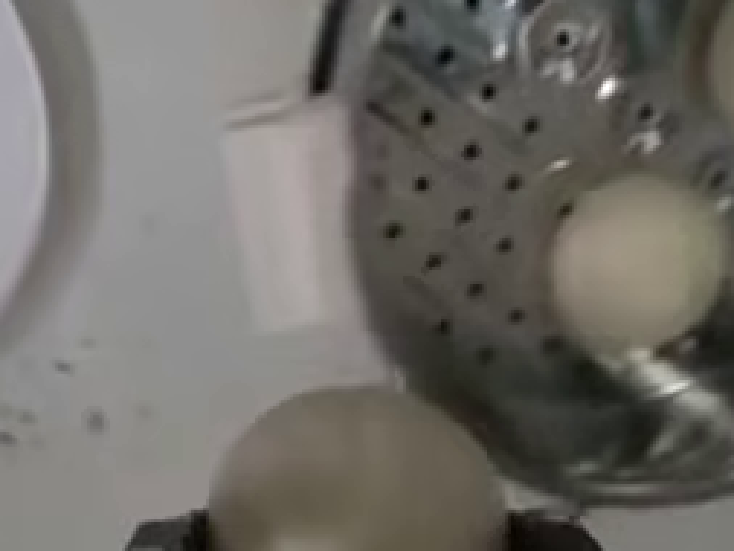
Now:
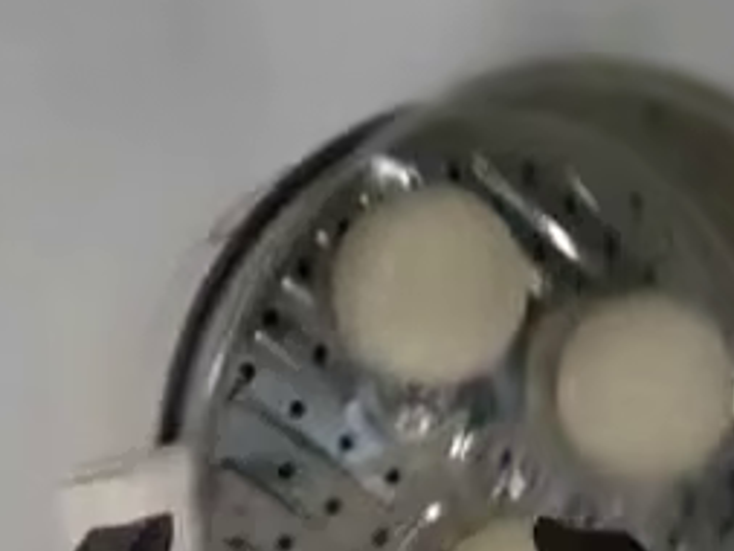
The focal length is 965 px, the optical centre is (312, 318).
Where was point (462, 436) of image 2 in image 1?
[604, 89]
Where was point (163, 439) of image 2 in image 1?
[316, 87]
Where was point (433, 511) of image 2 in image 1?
[567, 161]
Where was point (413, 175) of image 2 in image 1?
out of view
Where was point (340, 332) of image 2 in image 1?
out of view
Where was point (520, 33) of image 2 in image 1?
out of view
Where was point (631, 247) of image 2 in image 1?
out of view
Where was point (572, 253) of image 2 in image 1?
out of view
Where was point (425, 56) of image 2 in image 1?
out of view
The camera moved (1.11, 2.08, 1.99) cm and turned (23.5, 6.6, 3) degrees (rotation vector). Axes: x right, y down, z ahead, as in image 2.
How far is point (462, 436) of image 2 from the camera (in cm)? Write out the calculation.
Same point in image 1: (604, 89)
Lens distortion: small
With the camera's turn undone = (604, 89) rotated by (-23.5, -6.6, -3) degrees = (480, 480)
Parallax in y = 480 - 436 = 44 px
Pixels from centre = 480 - 318 = 162 px
Depth = (focal length × move down - pixels from centre × move ahead) / parallax = (965 × 2.08 - 162 × 1.99) / 44 = (2007.2 - 322.38) / 44 = 1684.82 / 44 = 38.3 cm
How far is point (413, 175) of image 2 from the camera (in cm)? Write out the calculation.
Same point in image 1: out of view, so can't triangulate
Depth by eye ≈ 38.0 cm
